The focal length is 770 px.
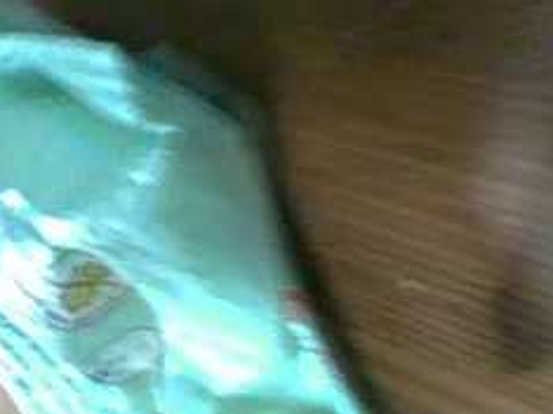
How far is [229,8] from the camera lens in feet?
0.327

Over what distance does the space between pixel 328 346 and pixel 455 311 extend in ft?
0.104

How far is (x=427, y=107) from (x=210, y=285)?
4.3 centimetres

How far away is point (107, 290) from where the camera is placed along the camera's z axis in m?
0.121

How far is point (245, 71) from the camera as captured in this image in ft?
0.343

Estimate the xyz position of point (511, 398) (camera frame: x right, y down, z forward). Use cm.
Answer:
(3.4, 2.7, 10.7)

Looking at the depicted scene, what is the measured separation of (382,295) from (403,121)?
32 millimetres

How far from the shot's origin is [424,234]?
0.100 m

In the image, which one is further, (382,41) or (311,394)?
(311,394)

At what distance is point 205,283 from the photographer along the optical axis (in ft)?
0.364

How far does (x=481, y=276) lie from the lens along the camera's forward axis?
0.097m

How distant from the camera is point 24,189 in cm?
11.4

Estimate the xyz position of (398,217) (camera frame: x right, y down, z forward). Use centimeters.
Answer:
(1.6, 0.1, 10.1)

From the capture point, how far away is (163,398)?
125 millimetres

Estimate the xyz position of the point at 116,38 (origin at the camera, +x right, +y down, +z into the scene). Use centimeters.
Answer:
(-2.5, -2.6, 12.1)

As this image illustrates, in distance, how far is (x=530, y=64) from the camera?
2.97 inches

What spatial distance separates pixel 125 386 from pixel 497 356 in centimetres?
6.0

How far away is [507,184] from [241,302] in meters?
0.044

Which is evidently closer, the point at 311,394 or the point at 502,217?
the point at 502,217
